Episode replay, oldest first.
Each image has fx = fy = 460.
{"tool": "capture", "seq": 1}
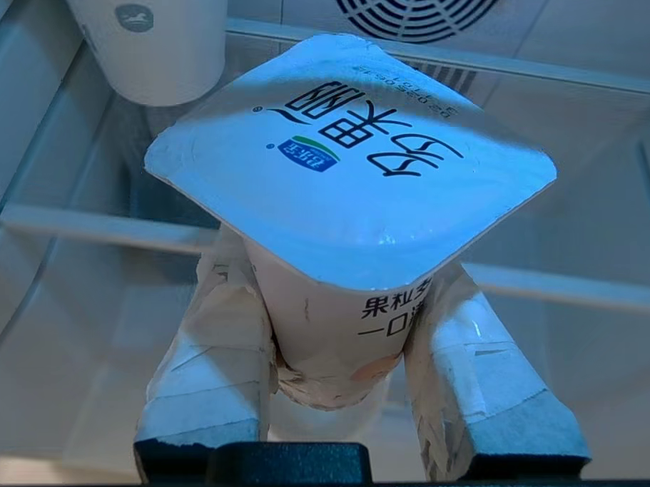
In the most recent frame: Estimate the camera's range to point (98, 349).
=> roughly 10.8 inches
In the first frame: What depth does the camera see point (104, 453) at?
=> roughly 10.4 inches
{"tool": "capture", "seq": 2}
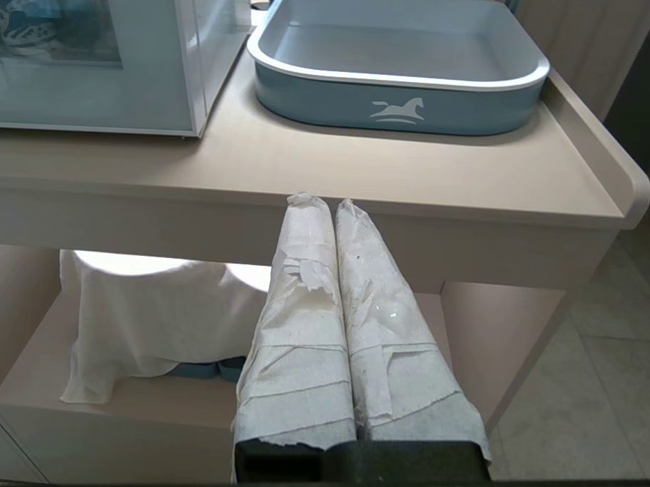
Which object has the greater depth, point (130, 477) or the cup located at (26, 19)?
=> point (130, 477)
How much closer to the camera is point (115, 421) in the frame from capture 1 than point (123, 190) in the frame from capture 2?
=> 6.1 inches
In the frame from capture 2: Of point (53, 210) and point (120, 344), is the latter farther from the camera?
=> yes
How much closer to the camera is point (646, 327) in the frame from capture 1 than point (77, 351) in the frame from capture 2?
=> 22.5 inches
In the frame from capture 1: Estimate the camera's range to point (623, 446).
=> roughly 10.0 inches
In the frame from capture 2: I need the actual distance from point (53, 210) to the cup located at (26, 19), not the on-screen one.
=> roughly 7.0 inches
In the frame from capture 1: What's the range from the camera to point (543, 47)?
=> roughly 9.1 inches
